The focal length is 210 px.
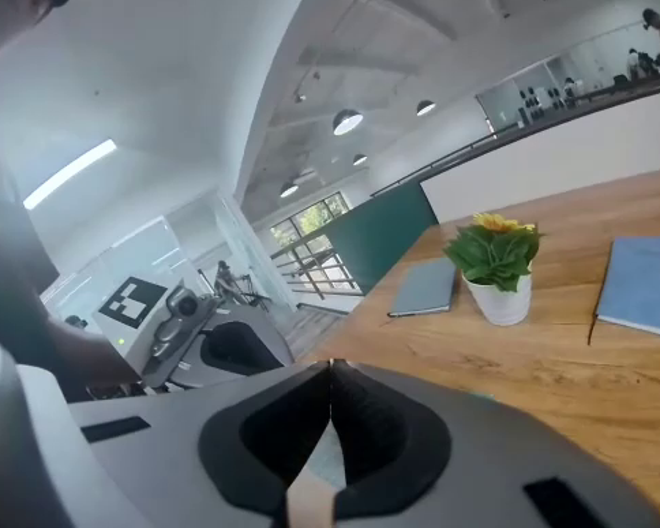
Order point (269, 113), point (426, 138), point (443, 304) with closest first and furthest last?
point (443, 304)
point (269, 113)
point (426, 138)

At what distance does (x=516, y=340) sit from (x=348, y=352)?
1.097 feet

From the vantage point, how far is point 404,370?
0.325 meters

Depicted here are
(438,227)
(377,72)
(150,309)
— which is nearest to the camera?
(150,309)

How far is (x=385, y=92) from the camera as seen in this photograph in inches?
145.03

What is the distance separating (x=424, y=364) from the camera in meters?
0.310

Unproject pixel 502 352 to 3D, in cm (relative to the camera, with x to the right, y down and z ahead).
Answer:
(24.9, 13.1, 23.5)

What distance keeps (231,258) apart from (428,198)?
3.376 meters

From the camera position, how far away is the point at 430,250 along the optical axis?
2.228 ft

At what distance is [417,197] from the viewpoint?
33.48 inches

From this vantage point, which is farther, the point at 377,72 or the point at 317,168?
the point at 317,168

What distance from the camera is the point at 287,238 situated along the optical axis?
471.5 cm

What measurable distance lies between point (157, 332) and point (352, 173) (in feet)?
19.041

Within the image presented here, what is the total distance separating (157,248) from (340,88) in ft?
13.244

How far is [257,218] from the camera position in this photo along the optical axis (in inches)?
175.40

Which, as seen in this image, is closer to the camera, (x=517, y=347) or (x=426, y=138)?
(x=517, y=347)

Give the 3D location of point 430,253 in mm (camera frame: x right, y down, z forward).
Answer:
(342, -36, 662)

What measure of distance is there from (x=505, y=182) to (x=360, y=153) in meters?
5.396

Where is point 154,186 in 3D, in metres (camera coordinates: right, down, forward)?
(-2.468, -1.073, 2.292)

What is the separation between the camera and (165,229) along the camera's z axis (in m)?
2.472

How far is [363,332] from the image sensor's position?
19.56 inches

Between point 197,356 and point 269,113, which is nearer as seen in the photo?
point 197,356

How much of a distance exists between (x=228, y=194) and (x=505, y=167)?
126.71 inches
